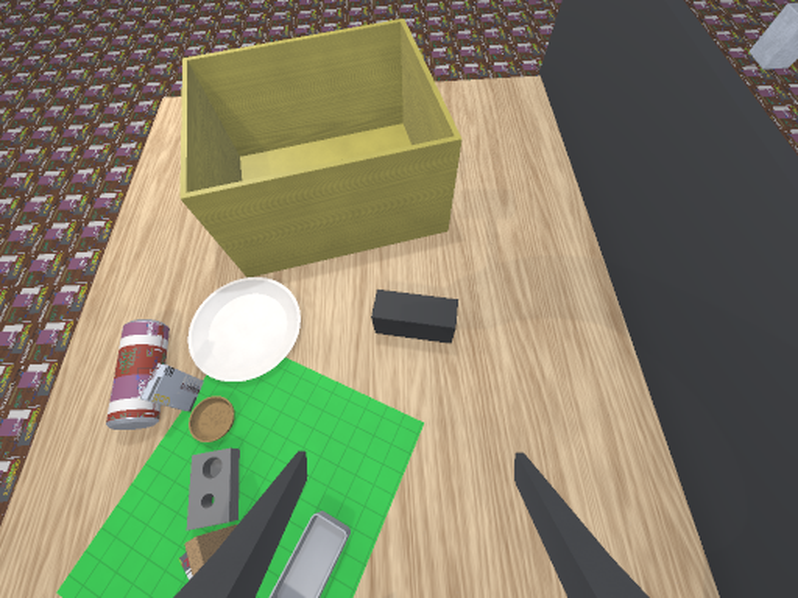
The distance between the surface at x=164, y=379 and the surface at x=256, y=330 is 12.9 cm.
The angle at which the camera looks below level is 64 degrees.
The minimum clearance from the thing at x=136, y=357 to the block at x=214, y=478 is 6.9 cm.
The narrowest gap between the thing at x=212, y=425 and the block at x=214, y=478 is 1.3 cm.
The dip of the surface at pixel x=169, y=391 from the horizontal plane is 90 degrees.
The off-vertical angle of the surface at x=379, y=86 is 0 degrees.
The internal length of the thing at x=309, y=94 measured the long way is 31.2 cm.
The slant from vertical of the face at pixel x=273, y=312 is 89 degrees.
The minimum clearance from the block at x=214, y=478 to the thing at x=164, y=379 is 6.0 cm.
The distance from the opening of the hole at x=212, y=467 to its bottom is 1.8 cm.
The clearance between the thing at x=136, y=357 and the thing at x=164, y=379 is 1.6 cm.
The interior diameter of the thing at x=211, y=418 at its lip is 5.2 cm.
